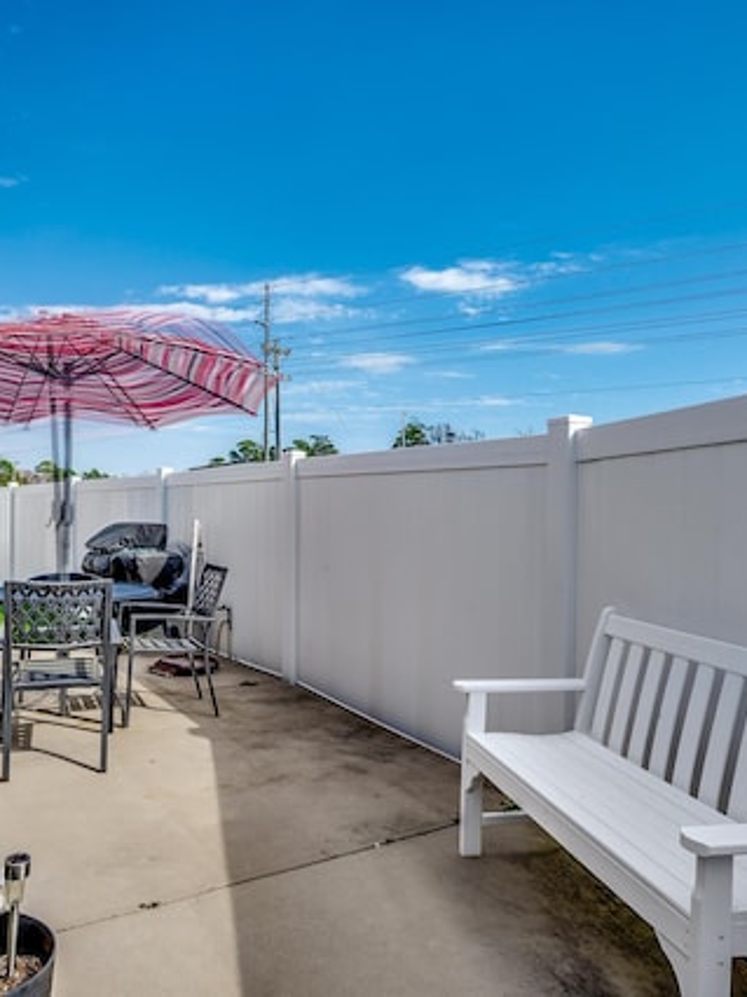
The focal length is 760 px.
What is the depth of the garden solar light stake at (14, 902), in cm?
177.9
